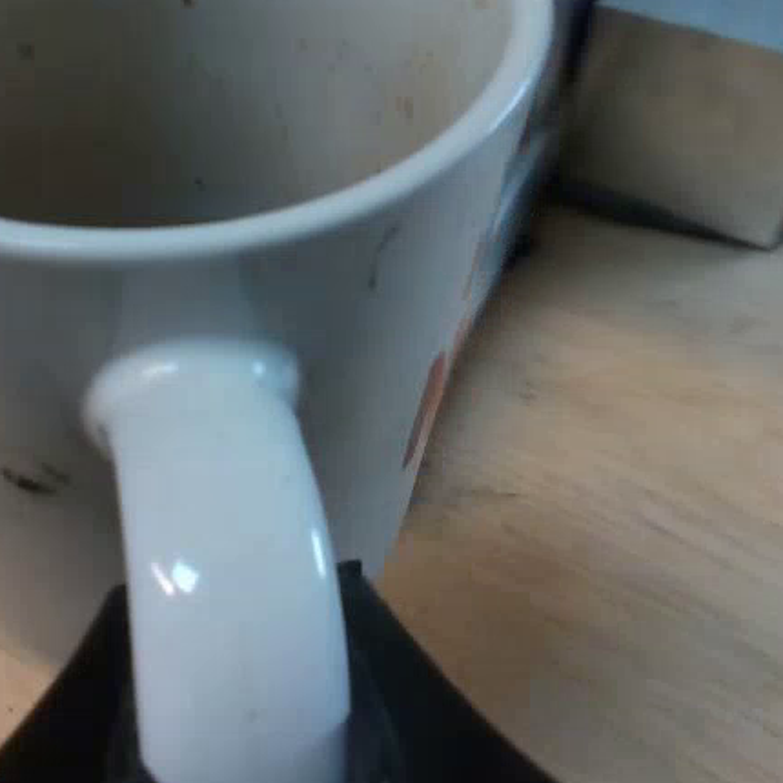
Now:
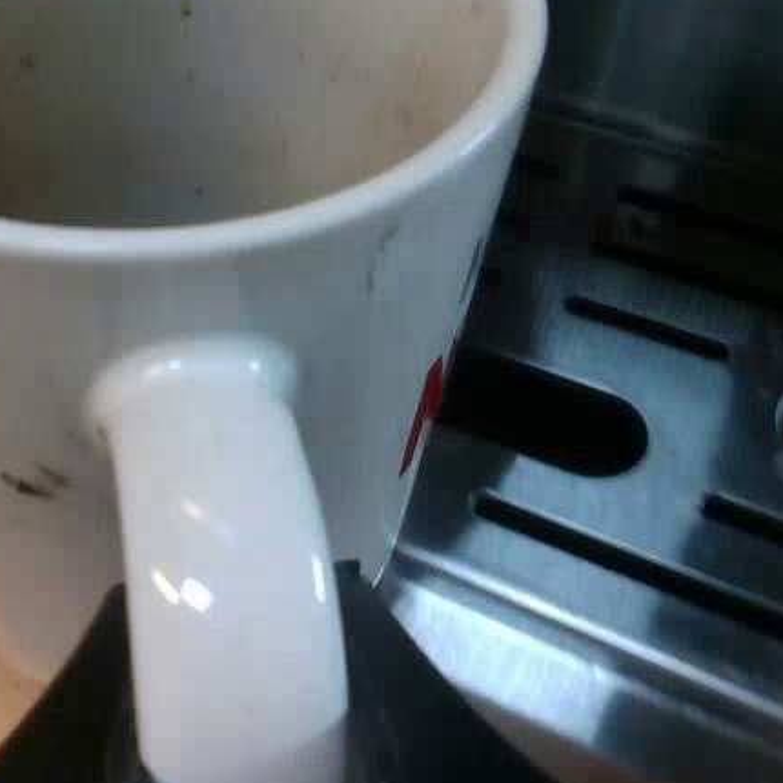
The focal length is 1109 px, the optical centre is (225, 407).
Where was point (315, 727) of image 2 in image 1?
moved
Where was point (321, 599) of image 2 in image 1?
moved
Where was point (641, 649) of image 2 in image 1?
hidden
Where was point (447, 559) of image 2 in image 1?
hidden
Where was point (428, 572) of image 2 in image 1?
hidden
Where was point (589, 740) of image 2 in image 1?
hidden
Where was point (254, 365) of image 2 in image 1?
moved
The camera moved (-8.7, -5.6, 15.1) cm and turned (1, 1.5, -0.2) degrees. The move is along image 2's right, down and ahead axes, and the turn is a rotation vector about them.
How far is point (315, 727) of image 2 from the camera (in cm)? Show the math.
In image 1: it moved, so can't triangulate
Depth by eye ≈ 8.3 cm
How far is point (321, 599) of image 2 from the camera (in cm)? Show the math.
In image 1: it moved, so can't triangulate
Depth by eye ≈ 8.7 cm
